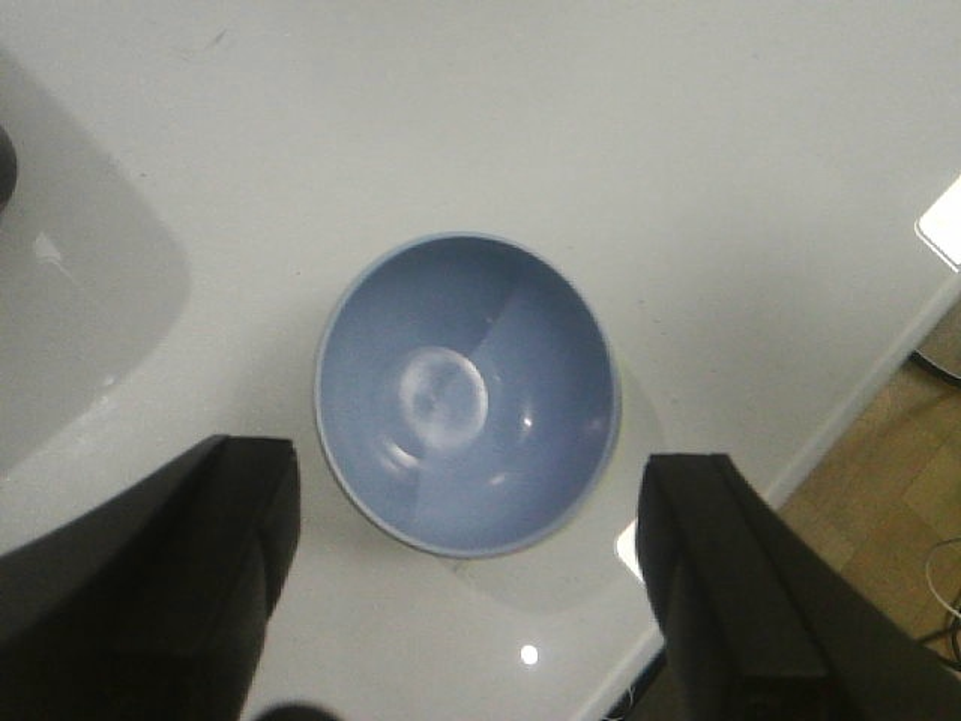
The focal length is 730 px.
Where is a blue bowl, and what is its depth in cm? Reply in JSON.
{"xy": [469, 401], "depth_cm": 36.6}
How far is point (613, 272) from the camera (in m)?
0.396
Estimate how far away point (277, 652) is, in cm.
32.4
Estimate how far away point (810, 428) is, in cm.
38.3
